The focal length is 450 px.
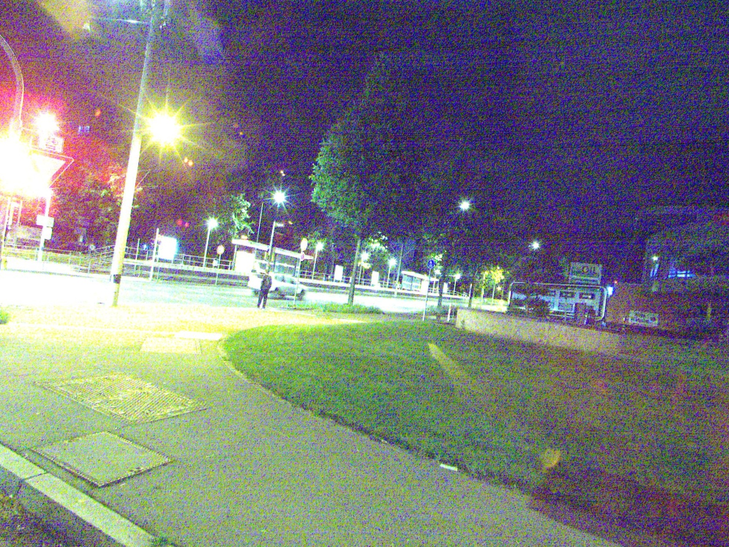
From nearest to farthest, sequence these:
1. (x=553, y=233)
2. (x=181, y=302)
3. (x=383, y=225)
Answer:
(x=181, y=302)
(x=383, y=225)
(x=553, y=233)

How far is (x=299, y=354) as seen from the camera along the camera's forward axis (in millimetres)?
7128

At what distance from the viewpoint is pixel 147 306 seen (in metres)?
14.5

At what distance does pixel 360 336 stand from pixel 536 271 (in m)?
8.49

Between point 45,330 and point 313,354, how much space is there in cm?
521

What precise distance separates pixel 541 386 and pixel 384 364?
2.02 meters

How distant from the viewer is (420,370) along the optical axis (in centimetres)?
610

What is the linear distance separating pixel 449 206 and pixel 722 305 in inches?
1053

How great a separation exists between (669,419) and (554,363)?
1.59 metres

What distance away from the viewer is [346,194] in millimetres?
23761

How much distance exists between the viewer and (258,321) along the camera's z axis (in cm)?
1329

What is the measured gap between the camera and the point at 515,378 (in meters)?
5.92

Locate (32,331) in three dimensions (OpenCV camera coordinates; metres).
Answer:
(-5.90, 0.99, 7.68)

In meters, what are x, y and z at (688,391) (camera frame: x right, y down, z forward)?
(4.14, 1.46, 5.93)

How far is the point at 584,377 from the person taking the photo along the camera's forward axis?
5999 mm

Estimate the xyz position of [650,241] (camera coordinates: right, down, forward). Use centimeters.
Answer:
(3456, -365, 5629)

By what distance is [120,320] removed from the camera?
1007 cm

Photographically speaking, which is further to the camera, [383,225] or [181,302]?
[383,225]

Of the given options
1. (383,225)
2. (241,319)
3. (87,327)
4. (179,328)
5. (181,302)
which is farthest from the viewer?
(383,225)

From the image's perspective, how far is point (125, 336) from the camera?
814 cm

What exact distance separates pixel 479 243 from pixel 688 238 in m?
27.4

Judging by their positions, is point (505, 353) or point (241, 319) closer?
point (505, 353)

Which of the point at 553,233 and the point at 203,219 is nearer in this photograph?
the point at 203,219
